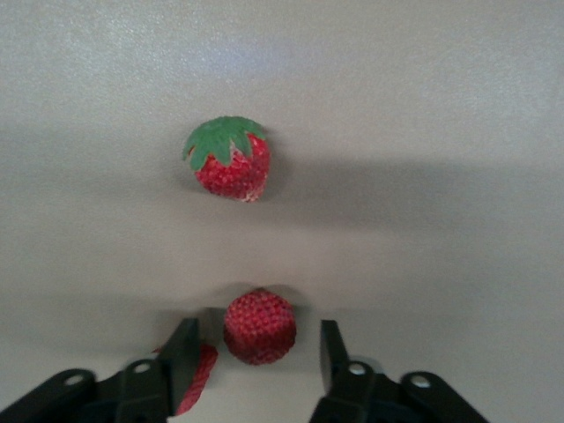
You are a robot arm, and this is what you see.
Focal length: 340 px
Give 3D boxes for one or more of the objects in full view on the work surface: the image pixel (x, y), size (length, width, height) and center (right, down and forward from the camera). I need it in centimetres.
- red strawberry: [230, 156]; [3.1, 2.8, 3.0]; [-1.9, -2.2, 12.9] cm
- red fabric piece: [260, 328]; [3.0, 2.9, 2.1]; [-1.0, 5.0, 15.4] cm

